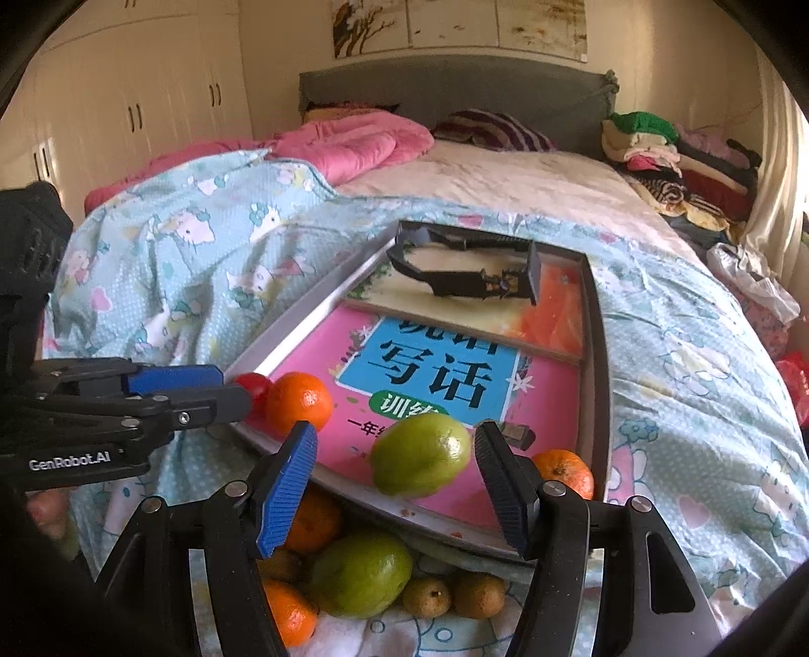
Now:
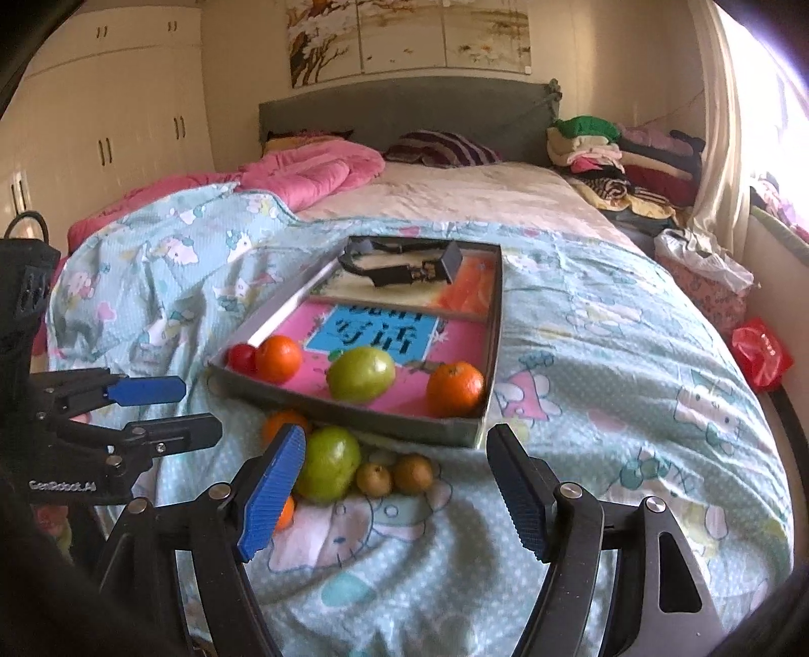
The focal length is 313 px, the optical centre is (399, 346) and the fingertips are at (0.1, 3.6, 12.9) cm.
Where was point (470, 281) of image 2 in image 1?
[555, 300]
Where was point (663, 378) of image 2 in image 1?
[752, 458]
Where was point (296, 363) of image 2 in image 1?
[324, 416]
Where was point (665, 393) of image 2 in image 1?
[752, 479]
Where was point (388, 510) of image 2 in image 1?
[440, 634]
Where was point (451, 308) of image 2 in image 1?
[537, 341]
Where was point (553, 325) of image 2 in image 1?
[653, 377]
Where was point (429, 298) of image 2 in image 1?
[507, 322]
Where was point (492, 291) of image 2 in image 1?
[585, 319]
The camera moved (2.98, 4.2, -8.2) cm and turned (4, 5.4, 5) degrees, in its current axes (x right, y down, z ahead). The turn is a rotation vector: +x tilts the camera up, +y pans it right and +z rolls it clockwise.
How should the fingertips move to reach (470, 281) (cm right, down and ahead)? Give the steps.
Match in image 1: (555, 300)
Lens distortion: too large to triangulate
Depth by eye ~ 35.0 cm
Right of the camera ~ 8.3 cm
Down from the camera ~ -7.5 cm
Offset = (right, down, depth) - fingertips = (8.3, -7.5, 35.0) - (0.1, 3.6, 12.9) = (8.2, -11.1, 22.1) cm
Between the fingers? no
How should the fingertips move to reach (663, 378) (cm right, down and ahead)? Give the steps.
Match in image 1: (752, 458)
Lens distortion: too large to triangulate
Depth by eye ~ 20.4 cm
Right of the camera ~ 23.5 cm
Down from the camera ~ 2.9 cm
Offset = (right, down, depth) - fingertips = (23.5, 2.9, 20.4) - (0.1, 3.6, 12.9) = (23.4, -0.7, 7.5) cm
Between the fingers? no
